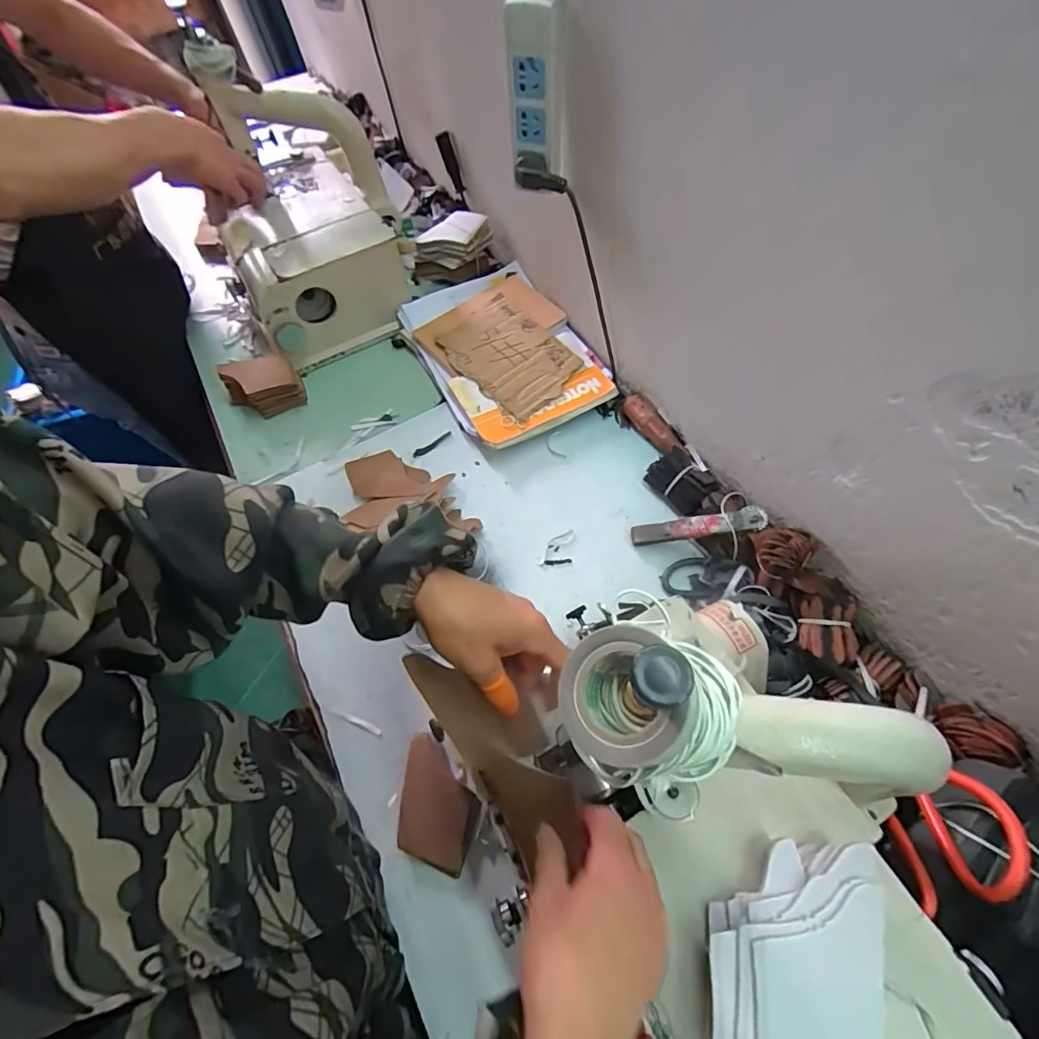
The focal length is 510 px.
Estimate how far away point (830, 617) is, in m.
0.501
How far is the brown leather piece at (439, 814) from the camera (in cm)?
48.8
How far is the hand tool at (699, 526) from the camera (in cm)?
58.9
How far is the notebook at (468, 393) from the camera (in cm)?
76.2
